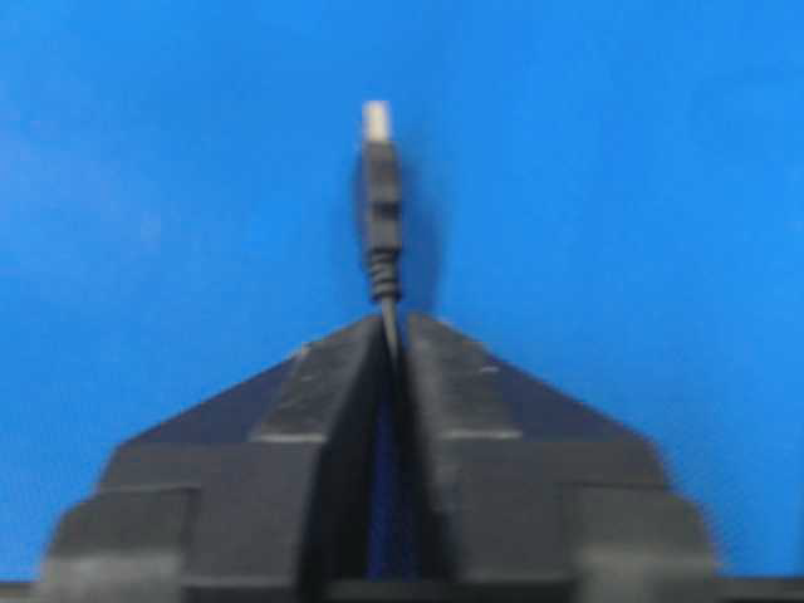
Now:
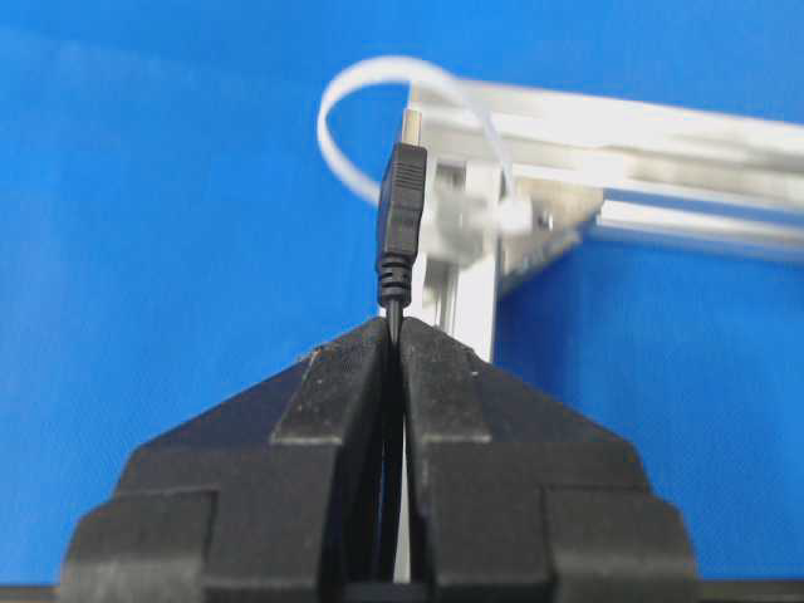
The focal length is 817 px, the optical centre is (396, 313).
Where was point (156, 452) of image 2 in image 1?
on the gripper
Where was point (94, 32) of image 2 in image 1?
out of view
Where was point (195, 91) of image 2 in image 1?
out of view
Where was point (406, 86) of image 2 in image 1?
out of view
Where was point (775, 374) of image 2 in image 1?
out of view
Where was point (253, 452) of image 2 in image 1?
on the gripper
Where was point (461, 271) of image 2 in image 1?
out of view
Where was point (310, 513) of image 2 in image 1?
on the gripper
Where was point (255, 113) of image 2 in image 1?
out of view
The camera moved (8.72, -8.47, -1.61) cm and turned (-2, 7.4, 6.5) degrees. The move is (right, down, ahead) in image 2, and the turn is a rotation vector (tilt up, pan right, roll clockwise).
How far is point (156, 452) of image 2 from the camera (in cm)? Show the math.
In image 1: it moves with the camera, so can't triangulate
Estimated depth: about 7.8 cm
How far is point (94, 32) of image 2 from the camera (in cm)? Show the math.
In image 1: out of view, so can't triangulate
Estimated depth: about 27.1 cm
